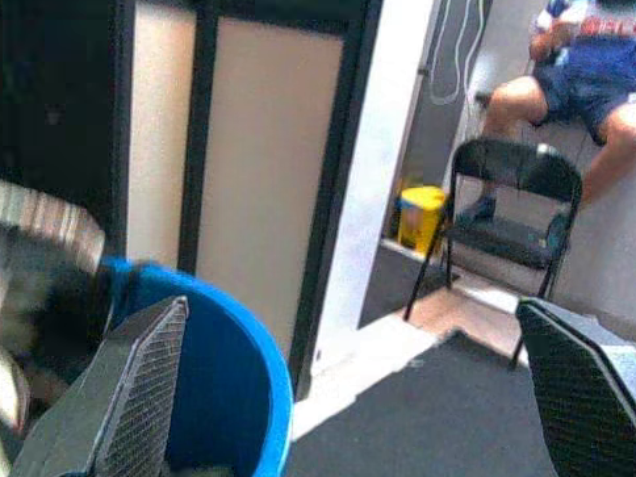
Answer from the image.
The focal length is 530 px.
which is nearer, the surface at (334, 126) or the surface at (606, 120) That would be the surface at (334, 126).
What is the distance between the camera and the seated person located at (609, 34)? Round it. The seated person located at (609, 34) sits about 168 cm away.
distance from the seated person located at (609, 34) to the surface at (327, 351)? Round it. Roughly 131 cm.
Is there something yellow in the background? Yes, there is a yellow container on the floor behind the chair.
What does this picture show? It shows a gripper's view of a room, with a blue container up close and, farther back, a folding chair and a person in shorts.
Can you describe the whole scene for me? This is an indoor space with a dark floor, pale panels in dark frames and a black folding chair standing near a wall. Someone in shorts is perched up high at the upper right, with their feet resting down by the chair. A rounded blue container sits in the foreground between two dark, ridged gripper fingers, beside a blurry object on the left.
